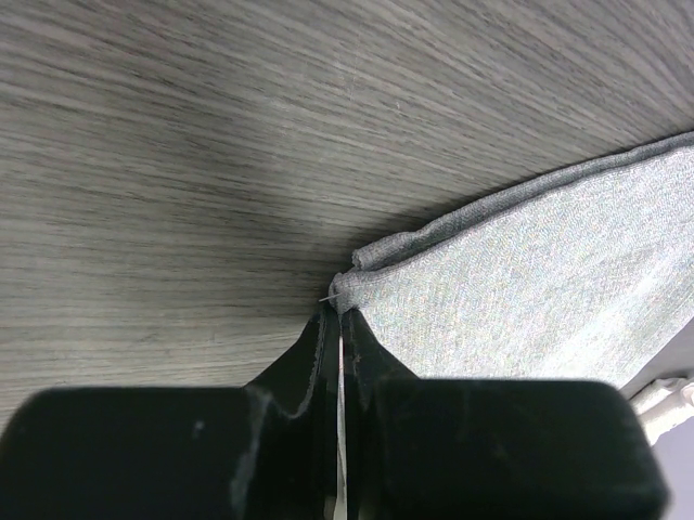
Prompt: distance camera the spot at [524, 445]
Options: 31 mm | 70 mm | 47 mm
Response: 31 mm

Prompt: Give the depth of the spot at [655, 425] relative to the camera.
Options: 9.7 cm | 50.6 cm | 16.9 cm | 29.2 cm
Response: 50.6 cm

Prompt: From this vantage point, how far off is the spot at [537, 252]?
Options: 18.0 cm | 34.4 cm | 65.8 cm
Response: 18.0 cm

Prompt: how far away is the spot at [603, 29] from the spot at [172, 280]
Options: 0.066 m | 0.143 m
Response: 0.143 m

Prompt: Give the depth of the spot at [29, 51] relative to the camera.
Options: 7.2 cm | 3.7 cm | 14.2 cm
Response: 7.2 cm

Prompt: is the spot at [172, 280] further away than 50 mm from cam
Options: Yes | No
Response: Yes

